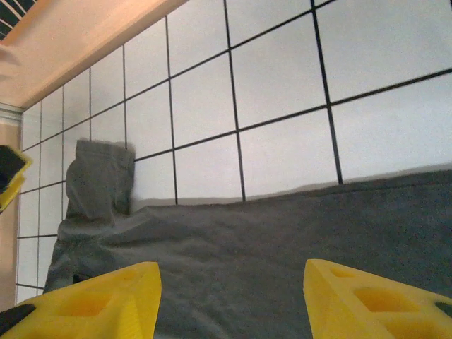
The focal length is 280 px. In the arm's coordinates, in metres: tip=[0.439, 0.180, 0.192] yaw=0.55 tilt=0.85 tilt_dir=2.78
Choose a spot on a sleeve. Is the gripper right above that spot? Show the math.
Sleeve: pixel (99, 183)
Going straight down, the gripper lands at: (349, 240)
Offset right in the picture ≈ -0.373 m
Offset up in the picture ≈ 0.081 m
Picture right, in the arm's axes = (cos(yaw), sin(yaw)) = (cos(0.55), sin(0.55)) = (0.853, 0.523)
Picture up, in the arm's axes = (-sin(yaw), cos(yaw)) = (-0.523, 0.853)
Move = offset right × picture right + offset up × picture up = -0.373 × (0.853, 0.523) + 0.081 × (-0.523, 0.853) = (-0.361, -0.126) m
Target = tip + move = (0.439, 0.180) + (-0.361, -0.126) = (0.078, 0.054) m
Distance to move = √((-0.361)² + (-0.126)²) = 0.382 m
Lined up (within 0.02 m)? 0.382 ≥ 0.02, so no
